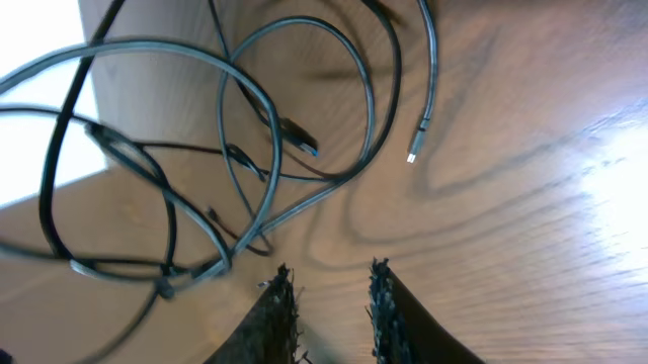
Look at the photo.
[INFO] the surface at (168, 331) ↔ the surface at (355, 61) distance: 93.1 centimeters
[INFO] the surface at (232, 287) ↔ the surface at (594, 121) distance: 59.2 centimeters
[INFO] the surface at (288, 80) ↔ the surface at (636, 268) distance: 25.0 centimeters
[INFO] the surface at (447, 15) camera depth: 17.0 centimeters
[INFO] depth of the surface at (594, 121): 14.7 centimeters
